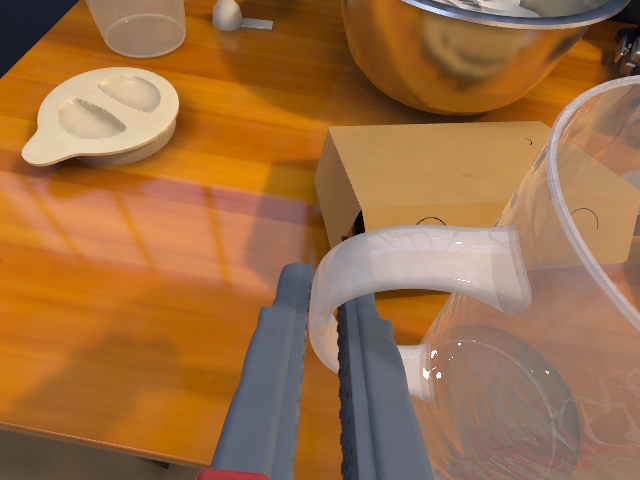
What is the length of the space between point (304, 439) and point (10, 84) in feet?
1.32

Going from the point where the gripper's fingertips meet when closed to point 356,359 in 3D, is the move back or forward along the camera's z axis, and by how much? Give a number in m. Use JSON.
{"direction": "back", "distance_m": 0.059}

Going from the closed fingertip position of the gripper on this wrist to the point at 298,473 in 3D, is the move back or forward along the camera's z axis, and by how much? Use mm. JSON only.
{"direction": "forward", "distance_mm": 61}

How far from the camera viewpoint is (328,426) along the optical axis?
0.24m

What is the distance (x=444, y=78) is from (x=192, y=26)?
288 mm

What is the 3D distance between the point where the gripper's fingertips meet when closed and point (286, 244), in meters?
0.15

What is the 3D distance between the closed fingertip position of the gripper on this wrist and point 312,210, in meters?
0.17

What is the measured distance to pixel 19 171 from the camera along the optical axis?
33.0cm

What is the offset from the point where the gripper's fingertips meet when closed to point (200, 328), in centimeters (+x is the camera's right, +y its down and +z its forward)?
(-7.8, 3.8, 10.3)

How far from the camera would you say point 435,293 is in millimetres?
298

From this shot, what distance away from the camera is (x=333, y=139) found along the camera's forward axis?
296mm

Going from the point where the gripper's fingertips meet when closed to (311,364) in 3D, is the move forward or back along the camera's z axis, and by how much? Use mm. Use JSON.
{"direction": "forward", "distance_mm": 95}

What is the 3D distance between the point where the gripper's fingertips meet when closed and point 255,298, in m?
0.13

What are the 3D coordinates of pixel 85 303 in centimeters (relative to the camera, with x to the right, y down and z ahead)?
(-15.2, 4.1, 27.3)

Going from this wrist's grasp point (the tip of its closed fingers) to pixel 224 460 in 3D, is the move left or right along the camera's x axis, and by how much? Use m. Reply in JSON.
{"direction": "left", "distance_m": 0.019}

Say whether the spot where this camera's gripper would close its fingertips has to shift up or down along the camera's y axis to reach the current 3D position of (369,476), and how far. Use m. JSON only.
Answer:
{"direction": "down", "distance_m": 0.024}

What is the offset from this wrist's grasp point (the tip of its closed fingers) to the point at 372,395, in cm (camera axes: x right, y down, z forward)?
(1.0, 1.7, -7.2)

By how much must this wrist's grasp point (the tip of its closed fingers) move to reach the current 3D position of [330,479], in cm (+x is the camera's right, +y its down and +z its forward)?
(0.4, 11.1, 6.1)

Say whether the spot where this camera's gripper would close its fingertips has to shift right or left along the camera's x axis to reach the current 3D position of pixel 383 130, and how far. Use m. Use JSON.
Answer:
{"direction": "right", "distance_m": 0.045}
